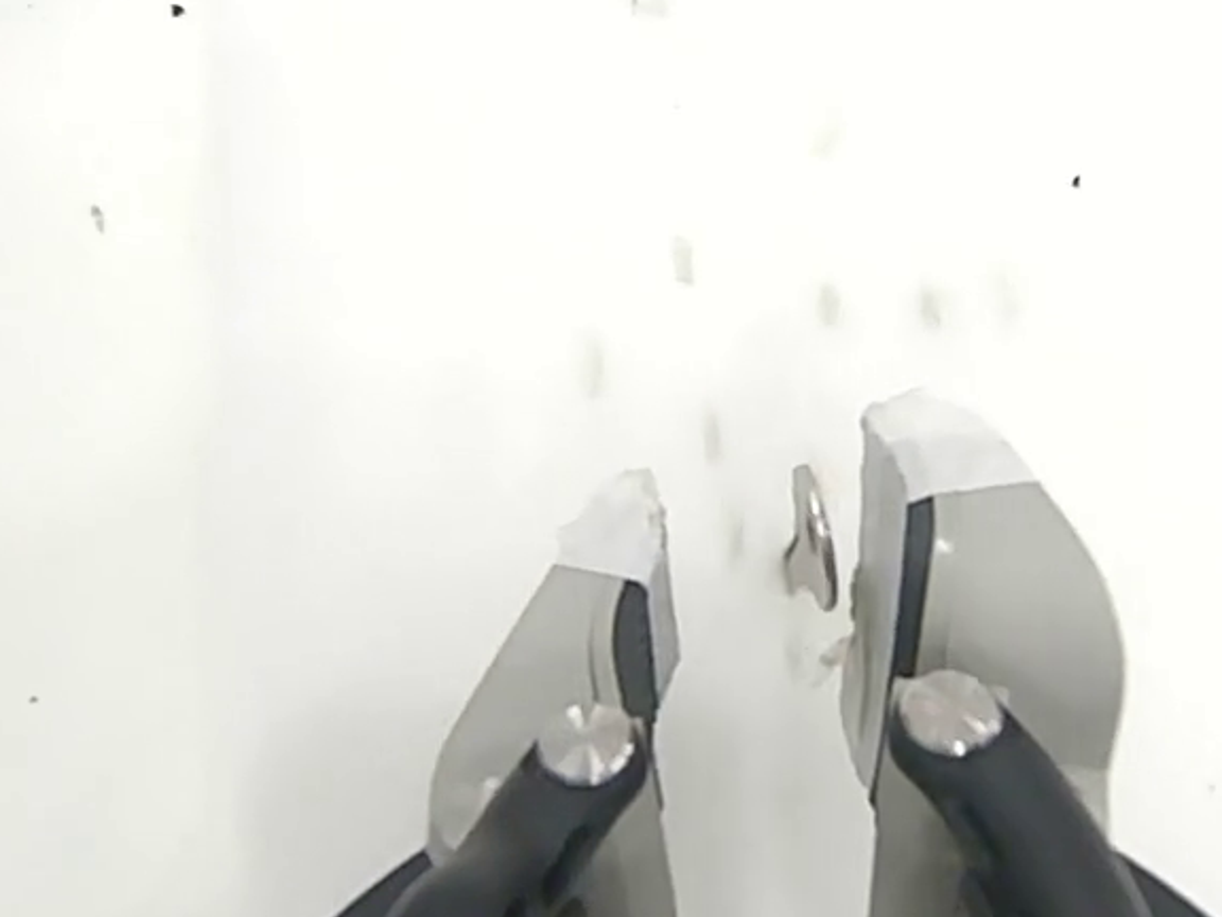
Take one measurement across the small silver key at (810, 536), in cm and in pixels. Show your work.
Real size ≈ 2.0 cm
Edges: (810, 465), (810, 595)
Apparent size = 595 - 465 = 130 px
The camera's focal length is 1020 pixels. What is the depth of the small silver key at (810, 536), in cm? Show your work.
Distance from the camera = focal length × real size / apparent size = 1020 × 2.0 / 130 = 15.7 cm
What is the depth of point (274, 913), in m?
0.14
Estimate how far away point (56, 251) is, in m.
0.16
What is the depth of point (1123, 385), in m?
0.16
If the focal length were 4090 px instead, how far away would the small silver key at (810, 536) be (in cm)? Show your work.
Distance from the camera = focal length × real size / apparent size = 4090 × 2.0 / 130 = 62.9 cm
